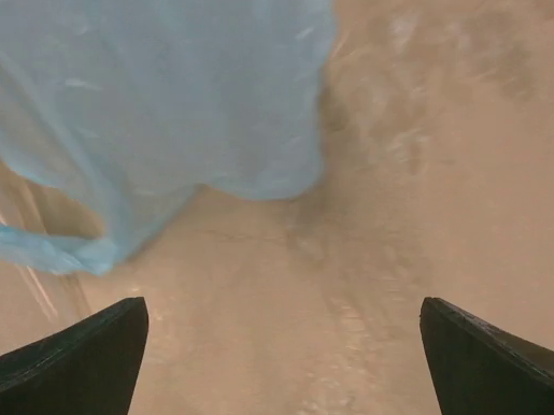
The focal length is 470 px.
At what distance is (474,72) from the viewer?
0.947 ft

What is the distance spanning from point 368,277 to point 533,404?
0.215 m

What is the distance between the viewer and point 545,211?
286 mm

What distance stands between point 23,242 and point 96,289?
54 mm

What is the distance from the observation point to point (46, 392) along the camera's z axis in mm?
86

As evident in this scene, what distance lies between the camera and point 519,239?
0.287m

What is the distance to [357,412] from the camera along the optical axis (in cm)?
29.3

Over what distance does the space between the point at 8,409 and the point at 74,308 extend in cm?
24.8

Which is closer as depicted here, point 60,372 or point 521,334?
point 60,372

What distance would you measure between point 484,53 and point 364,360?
20.7cm

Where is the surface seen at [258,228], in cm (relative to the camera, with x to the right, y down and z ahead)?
(-1.2, 1.4, 29.7)

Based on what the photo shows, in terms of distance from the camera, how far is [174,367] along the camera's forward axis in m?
0.300

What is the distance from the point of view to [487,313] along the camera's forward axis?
11.35 inches

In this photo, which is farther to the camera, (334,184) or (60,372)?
(334,184)

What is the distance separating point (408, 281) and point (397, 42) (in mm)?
149

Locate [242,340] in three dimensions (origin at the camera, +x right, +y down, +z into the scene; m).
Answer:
(-0.022, 0.086, 0.298)

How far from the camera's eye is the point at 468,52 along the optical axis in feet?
0.948

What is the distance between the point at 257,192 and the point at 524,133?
0.169 m

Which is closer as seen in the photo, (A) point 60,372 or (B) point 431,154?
(A) point 60,372

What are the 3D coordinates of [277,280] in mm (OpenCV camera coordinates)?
(0, 46, 296)

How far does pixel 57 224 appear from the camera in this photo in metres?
0.304
